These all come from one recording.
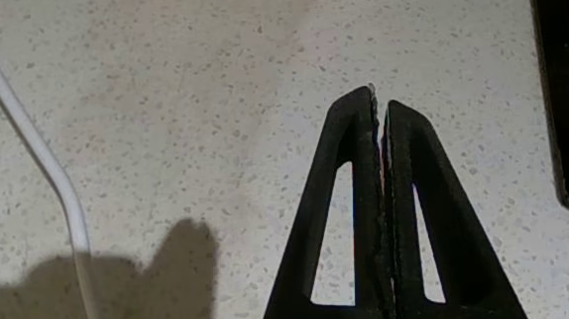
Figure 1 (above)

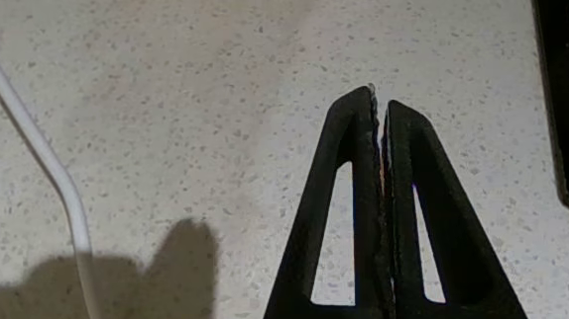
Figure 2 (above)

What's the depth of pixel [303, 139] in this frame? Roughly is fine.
~0.34m
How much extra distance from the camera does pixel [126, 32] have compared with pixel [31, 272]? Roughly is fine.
~0.08m
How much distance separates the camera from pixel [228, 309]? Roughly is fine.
~0.29m
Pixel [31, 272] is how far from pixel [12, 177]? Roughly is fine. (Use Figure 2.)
~0.05m
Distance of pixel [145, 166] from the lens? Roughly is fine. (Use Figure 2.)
~0.33m
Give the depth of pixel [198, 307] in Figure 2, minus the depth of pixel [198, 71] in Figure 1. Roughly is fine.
-0.07m
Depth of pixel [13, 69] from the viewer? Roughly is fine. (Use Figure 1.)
~0.36m
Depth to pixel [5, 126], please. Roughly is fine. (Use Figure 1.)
~0.34m
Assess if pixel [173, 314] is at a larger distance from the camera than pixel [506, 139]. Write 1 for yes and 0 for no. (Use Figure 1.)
0
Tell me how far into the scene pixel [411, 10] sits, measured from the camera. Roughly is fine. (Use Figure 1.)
~0.40m
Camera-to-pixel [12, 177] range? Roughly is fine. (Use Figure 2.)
~0.33m
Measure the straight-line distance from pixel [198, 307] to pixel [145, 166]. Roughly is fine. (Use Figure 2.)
~0.08m
